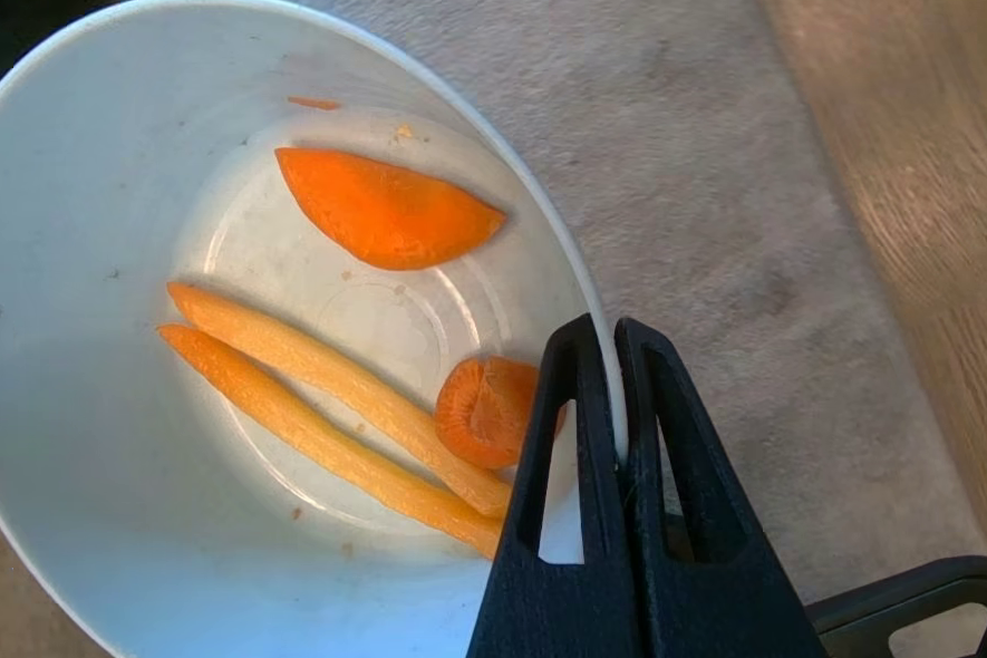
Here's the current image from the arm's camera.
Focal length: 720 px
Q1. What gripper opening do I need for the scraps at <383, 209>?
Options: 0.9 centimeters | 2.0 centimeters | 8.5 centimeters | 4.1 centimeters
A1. 2.0 centimeters

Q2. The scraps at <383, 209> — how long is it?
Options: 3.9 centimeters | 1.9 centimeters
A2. 3.9 centimeters

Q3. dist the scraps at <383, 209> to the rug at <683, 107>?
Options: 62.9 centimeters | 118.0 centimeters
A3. 62.9 centimeters

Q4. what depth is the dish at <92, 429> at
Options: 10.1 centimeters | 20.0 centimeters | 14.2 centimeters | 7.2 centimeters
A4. 14.2 centimeters

